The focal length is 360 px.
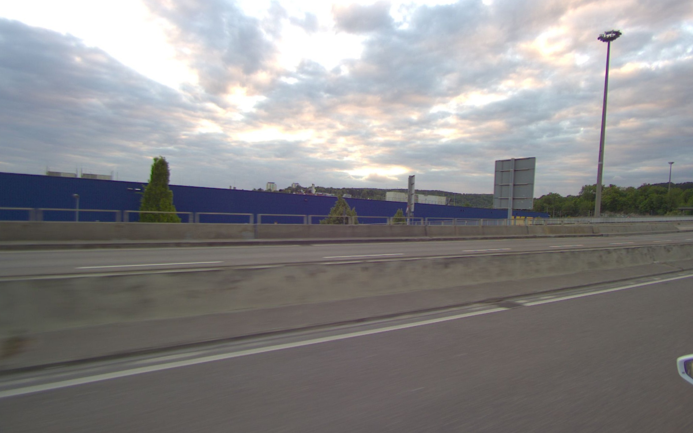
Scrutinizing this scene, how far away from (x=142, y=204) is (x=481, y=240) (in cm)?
4212

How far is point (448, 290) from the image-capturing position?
683cm

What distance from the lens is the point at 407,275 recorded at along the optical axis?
6.59 meters

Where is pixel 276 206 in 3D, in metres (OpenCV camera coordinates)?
(-10.98, -1.58, 56.66)

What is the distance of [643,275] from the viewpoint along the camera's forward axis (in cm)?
994

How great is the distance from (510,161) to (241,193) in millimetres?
38324

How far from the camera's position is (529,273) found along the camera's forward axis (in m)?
8.41

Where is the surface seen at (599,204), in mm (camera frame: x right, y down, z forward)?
(43412, -1924, 61461)

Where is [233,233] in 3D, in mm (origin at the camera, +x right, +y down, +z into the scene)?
(-4454, 657, 14220)

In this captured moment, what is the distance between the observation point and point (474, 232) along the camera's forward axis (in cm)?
2138

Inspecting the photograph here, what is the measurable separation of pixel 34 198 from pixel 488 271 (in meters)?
49.3

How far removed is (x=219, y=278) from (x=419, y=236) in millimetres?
15248

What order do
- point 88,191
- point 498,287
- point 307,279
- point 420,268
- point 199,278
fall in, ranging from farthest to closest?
point 88,191 → point 498,287 → point 420,268 → point 307,279 → point 199,278

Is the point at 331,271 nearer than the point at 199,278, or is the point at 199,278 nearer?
the point at 199,278

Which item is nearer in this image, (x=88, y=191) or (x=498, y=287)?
(x=498, y=287)

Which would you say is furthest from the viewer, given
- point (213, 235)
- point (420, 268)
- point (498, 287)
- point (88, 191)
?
point (88, 191)

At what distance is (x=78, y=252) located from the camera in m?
10.6

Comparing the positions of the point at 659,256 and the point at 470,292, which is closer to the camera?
the point at 470,292

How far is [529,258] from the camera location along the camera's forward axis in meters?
8.50

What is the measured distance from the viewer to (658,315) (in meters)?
5.91

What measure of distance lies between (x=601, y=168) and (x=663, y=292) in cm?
6566

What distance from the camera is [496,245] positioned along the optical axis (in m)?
17.1

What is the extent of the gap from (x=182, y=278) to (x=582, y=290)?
26.2 ft
